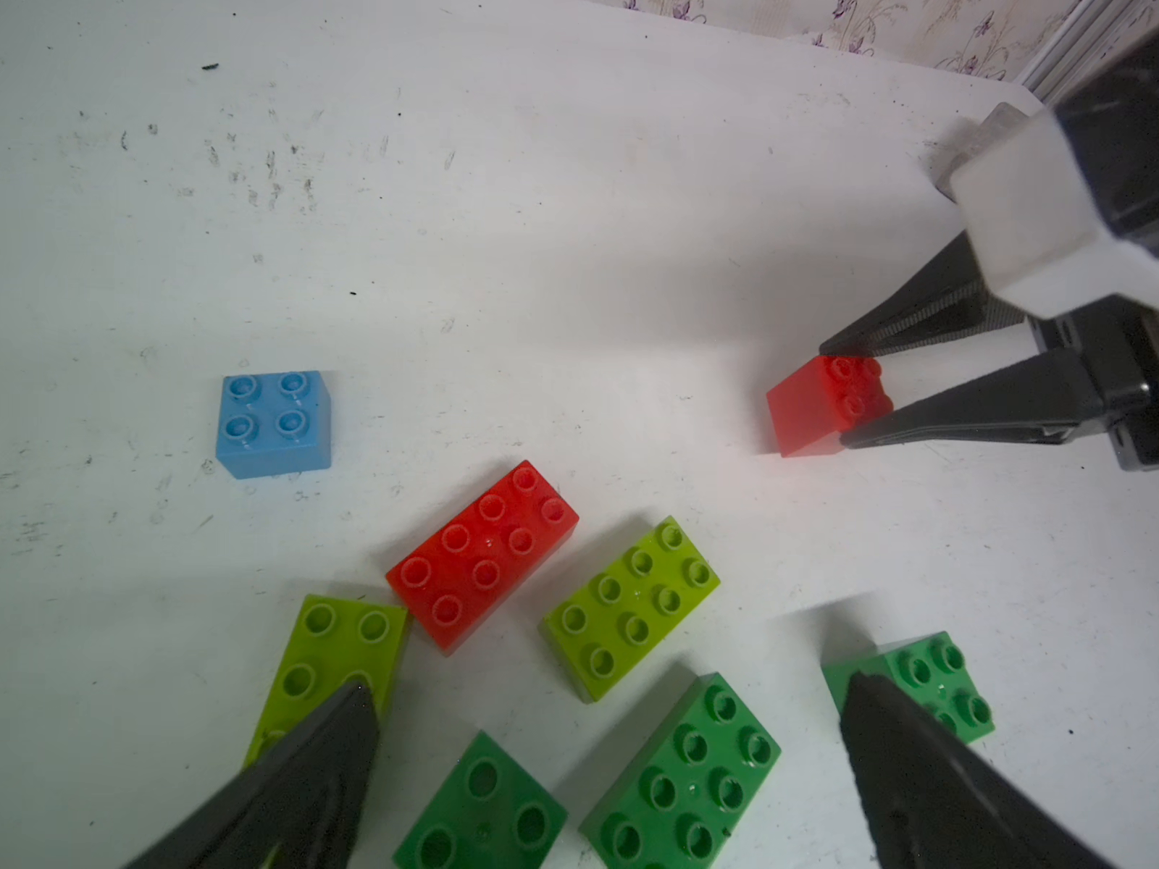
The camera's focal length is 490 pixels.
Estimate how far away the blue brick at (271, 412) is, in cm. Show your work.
Real span ≈ 3.6 cm
Edges: (269, 374), (276, 475)
Span in the image = √((276 − 269)² + (475 − 374)²) = 101 px
Depth = focal length × real span ÷ span in the image = 490 × 3.6 ÷ 101 = 17.5 cm
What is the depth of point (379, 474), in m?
0.197
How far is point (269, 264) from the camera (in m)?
0.231
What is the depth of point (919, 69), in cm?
56.3
